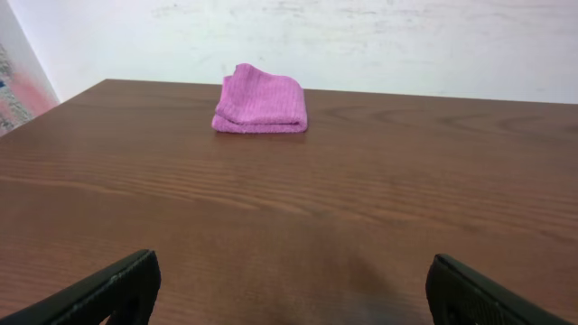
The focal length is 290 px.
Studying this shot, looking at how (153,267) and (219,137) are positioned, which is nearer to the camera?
(153,267)

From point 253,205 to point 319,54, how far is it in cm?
39.4

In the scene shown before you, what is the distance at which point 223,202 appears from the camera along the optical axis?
34.7cm

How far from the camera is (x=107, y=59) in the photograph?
692mm

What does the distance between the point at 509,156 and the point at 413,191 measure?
0.178 meters

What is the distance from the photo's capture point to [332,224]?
31.8cm

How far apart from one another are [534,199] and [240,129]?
0.404 metres

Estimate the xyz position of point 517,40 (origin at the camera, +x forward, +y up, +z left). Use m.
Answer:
(0.531, 0.225, -0.414)

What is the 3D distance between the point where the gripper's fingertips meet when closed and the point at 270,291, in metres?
0.181

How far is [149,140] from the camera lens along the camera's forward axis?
461mm

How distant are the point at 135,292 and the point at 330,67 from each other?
1.967 feet

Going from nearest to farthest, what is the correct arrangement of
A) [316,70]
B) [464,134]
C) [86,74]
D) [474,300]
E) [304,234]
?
[474,300] < [304,234] < [464,134] < [316,70] < [86,74]

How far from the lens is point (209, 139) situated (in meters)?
0.461

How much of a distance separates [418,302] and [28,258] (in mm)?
369

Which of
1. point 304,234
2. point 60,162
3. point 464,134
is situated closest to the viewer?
point 304,234

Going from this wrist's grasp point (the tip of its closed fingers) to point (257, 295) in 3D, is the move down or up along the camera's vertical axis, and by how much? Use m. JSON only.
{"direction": "down", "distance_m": 0.081}

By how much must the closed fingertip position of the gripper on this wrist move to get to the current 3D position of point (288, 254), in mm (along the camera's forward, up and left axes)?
(192, -55, 2)

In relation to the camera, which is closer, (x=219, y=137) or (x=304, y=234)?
(x=304, y=234)

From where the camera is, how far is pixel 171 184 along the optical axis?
0.374 metres

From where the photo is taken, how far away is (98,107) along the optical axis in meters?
0.561

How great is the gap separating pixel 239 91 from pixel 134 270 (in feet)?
1.482

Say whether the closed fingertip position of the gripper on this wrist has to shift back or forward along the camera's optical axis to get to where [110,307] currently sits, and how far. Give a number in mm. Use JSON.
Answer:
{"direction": "back", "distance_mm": 23}

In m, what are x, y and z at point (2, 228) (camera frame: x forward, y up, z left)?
(0.317, -0.072, 0.315)

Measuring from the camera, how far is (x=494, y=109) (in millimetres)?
531

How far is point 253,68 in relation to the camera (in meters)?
0.512

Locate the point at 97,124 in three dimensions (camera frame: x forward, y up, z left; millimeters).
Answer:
(508, 68, 339)
